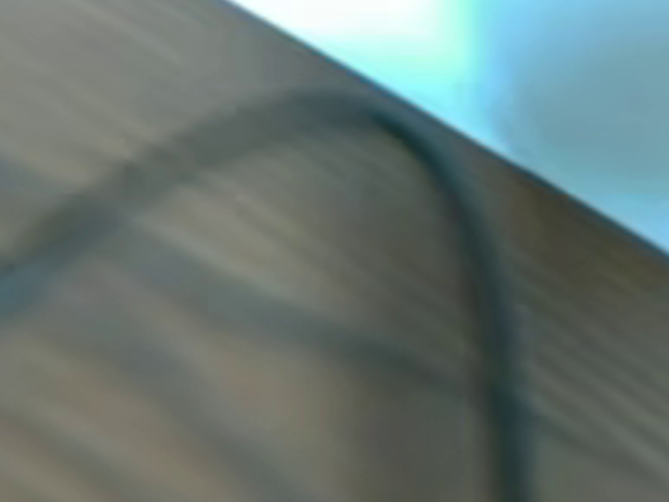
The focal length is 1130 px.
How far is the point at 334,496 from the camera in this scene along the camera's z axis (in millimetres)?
290

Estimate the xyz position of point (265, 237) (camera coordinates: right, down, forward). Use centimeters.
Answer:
(-1.8, -0.3, 31.9)

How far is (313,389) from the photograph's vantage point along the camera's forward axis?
302mm

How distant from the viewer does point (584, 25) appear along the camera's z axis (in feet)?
0.94

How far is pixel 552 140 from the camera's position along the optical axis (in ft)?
1.07

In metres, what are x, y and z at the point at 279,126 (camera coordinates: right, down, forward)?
(-0.015, -0.035, 0.335)

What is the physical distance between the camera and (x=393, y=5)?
0.32 metres

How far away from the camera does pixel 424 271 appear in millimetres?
320

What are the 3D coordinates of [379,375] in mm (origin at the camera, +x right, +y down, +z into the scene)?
(13, 34, 306)

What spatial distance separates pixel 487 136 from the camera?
33.7cm

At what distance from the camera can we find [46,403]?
0.29 metres

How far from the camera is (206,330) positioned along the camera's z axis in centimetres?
30.7
